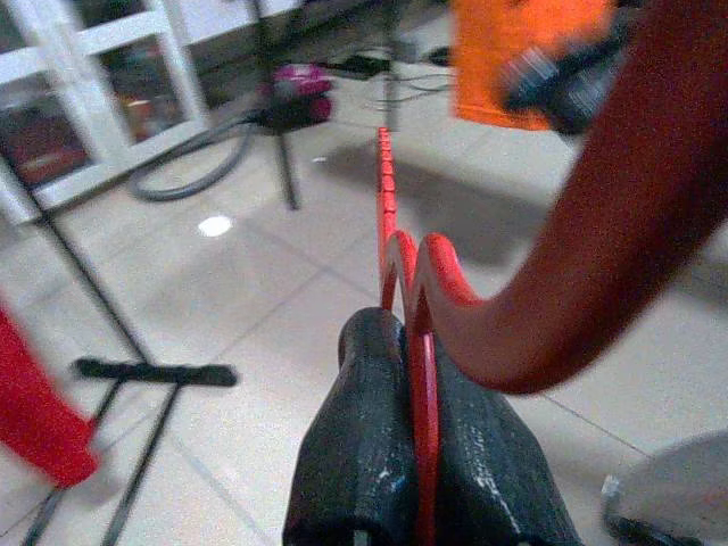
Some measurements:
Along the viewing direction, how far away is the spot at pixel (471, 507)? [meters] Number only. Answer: 0.055
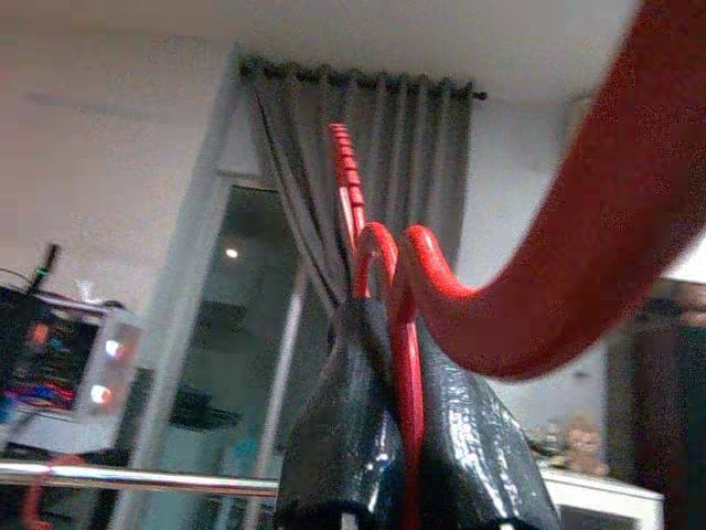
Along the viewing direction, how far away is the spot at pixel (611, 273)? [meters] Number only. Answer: 0.049
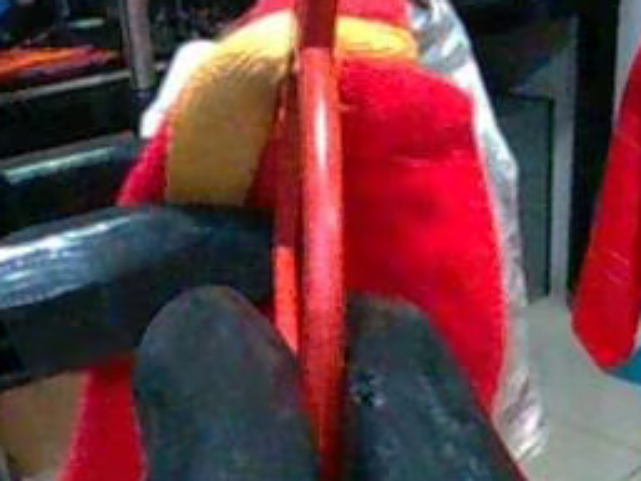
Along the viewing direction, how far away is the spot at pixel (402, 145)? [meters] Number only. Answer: 0.127
